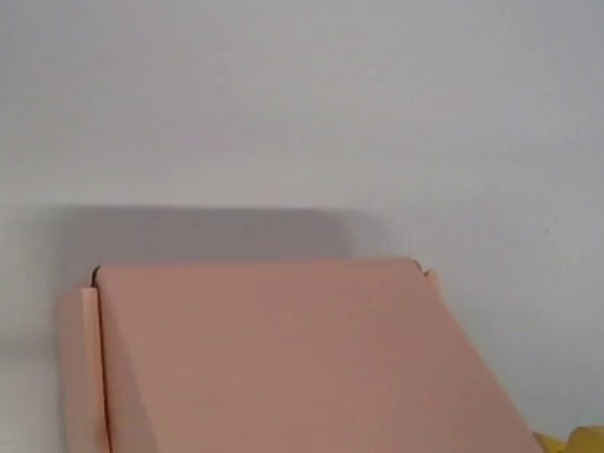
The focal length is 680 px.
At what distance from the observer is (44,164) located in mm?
249

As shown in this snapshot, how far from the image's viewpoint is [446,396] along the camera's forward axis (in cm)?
22.5

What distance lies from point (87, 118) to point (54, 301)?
0.074 metres

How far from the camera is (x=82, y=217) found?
25.5 centimetres

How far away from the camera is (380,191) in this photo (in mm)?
355

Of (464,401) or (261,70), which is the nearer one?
(464,401)

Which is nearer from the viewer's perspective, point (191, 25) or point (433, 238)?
point (191, 25)

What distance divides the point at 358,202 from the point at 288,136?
1.95 inches

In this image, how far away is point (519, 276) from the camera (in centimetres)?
40.9

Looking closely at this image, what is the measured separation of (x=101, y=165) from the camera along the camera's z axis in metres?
0.263

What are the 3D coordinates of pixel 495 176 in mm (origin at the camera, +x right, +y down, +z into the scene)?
(110, -29, 414)

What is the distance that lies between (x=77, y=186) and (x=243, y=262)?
80 millimetres

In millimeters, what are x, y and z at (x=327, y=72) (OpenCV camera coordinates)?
(12, -78, 348)

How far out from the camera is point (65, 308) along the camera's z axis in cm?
23.4

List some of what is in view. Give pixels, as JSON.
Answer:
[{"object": "paper box", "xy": [288, 394]}]

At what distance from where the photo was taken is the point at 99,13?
27.5 cm

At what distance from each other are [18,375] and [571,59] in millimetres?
416

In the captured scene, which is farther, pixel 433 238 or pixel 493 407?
pixel 433 238
